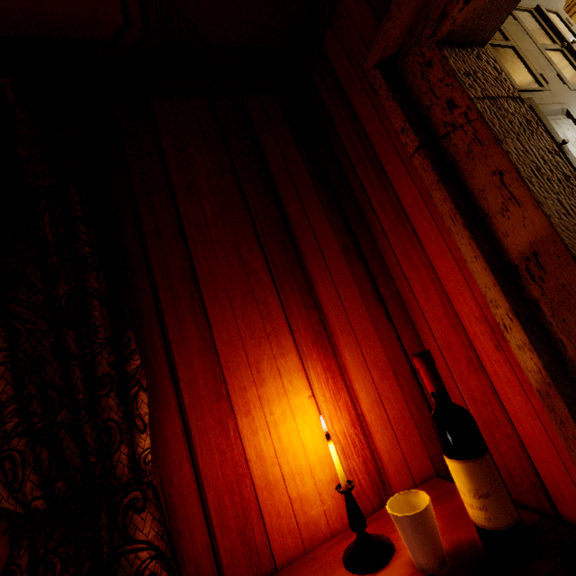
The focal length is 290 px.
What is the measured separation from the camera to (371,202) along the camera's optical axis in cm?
138

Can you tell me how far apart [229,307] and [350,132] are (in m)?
1.02

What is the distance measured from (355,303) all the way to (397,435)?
0.54m

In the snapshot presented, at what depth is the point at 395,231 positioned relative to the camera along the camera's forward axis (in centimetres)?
128

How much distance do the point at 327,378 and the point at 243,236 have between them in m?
0.69

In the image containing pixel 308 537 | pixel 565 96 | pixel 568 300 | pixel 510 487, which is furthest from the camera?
pixel 565 96

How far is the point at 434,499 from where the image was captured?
95cm

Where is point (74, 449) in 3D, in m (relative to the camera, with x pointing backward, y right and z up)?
(-0.76, -0.56, -0.43)

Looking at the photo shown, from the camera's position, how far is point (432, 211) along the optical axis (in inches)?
42.4

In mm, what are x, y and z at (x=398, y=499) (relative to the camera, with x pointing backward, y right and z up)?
(-795, 304, -583)

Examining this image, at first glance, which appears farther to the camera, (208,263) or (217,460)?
(208,263)

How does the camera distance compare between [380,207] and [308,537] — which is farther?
[380,207]

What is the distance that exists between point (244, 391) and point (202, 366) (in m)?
0.17

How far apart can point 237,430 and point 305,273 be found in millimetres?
669

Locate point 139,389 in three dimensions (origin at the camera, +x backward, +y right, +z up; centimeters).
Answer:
(-84, -43, -30)

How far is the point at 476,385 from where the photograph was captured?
3.55 feet

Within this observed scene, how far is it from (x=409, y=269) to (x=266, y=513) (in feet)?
3.47

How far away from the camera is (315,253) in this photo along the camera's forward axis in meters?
1.31

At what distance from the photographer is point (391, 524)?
91cm

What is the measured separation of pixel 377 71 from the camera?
3.31ft

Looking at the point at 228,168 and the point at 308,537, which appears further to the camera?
the point at 228,168

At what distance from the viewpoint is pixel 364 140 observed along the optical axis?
133 centimetres

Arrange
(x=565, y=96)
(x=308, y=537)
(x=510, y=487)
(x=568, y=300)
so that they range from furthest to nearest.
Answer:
(x=565, y=96) → (x=510, y=487) → (x=308, y=537) → (x=568, y=300)
